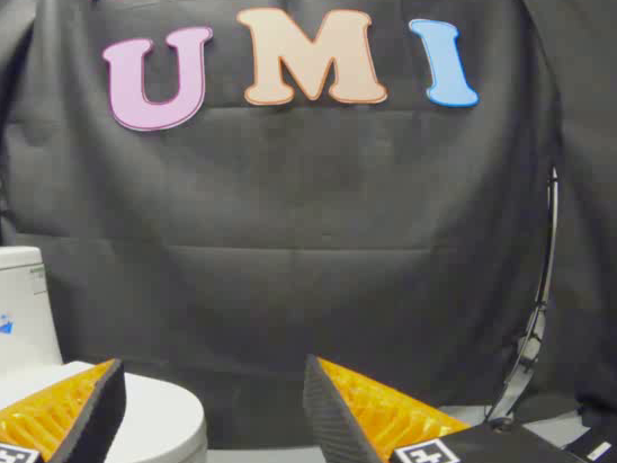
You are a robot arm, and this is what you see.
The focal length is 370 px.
How much distance separates the camera from the small white toilet seen at <23, 366>? Use centimetres. -> roughly 55.1 centimeters
I want to know how far the spot at pixel <468, 275> is from the camera. Use centimetres. -> roughly 88.1 centimeters
how far is it the small white toilet seen at <23, 366> to the spot at pixel <114, 38>
Use centimetres. -> roughly 97.4 centimeters
From where this photo was taken, how far away is the spot at pixel <105, 90>? Use centimetres. -> roughly 78.6 centimeters
Tell me how far into the scene the spot at pixel <114, 38> sits, measured from the camera. Use centimetres. -> roughly 76.5 centimeters
Can you tell how far the spot at pixel <59, 258> is from the camera? Use centimetres. -> roughly 81.5 centimeters
Compute the depth of the spot at pixel <412, 238> in camera coordinates. Use centimetres. -> roughly 85.4 centimeters
